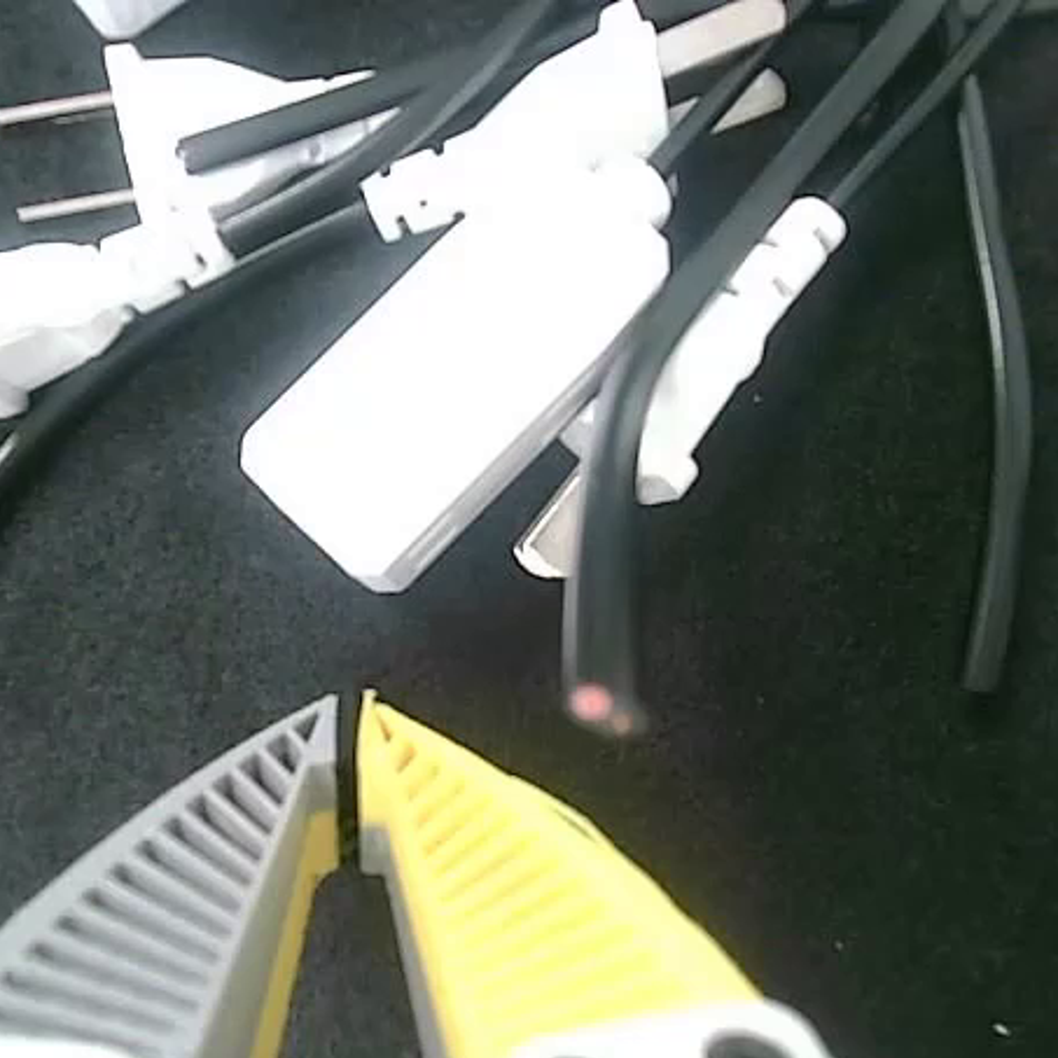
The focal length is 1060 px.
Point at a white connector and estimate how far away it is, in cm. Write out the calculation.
Position in the image: (592, 106)
Opposite edges: (542, 65), (609, 158)
Apparent span = √((609 − 542)² + (158 − 65)²) = 115 px
Actual span ≈ 1.4 cm
Distance from the camera = focal length × actual span / apparent span = 1060 × 1.4 / 115 = 12.9 cm
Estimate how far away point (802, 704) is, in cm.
13.5
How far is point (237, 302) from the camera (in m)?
0.141
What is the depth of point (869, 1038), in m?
0.131
